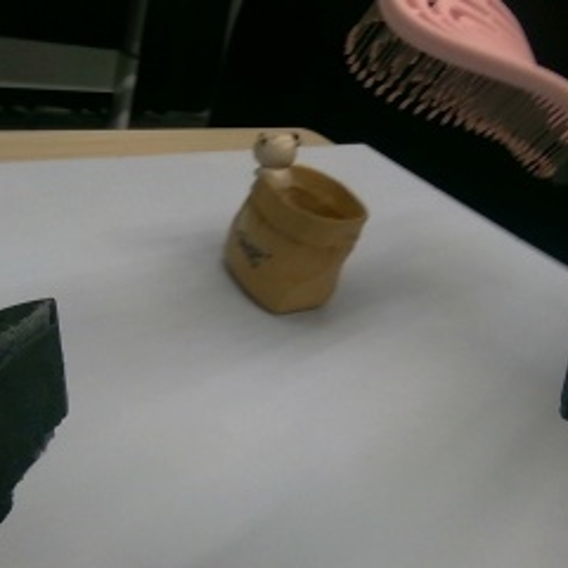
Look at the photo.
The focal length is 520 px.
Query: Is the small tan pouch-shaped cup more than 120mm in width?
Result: no
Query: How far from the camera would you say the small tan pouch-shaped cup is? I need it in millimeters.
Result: 312mm
